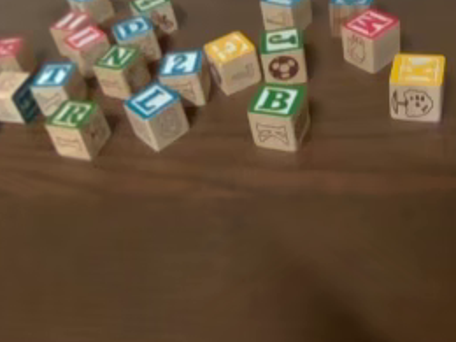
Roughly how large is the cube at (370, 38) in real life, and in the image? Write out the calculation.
True size ≈ 4.6 cm
Edge pixels: (370, 9), (370, 72)
Size in pixels = 72 - 9 = 63 px
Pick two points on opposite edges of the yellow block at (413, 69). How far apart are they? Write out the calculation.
True size ≈ 3.1 cm
Edge pixels: (392, 68), (444, 71)
Size in pixels = √((444 - 392)² + (71 - 68)²) = 52 px
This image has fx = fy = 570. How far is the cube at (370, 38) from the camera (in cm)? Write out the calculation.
Distance from the camera = focal length × true size / size in pixels = 570 × 4.6 / 63 = 41.6 cm
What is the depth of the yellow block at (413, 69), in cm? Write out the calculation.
Distance from the camera = focal length × true size / size in pixels = 570 × 3.1 / 52 = 34.0 cm
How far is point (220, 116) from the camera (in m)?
0.409
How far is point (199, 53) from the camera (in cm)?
42.0
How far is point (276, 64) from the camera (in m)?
0.406
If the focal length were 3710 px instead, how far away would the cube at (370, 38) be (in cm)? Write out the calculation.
Distance from the camera = focal length × true size / size in pixels = 3710 × 4.6 / 63 = 270.9 cm
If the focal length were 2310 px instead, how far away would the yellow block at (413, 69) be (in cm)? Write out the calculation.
Distance from the camera = focal length × true size / size in pixels = 2310 × 3.1 / 52 = 137.7 cm
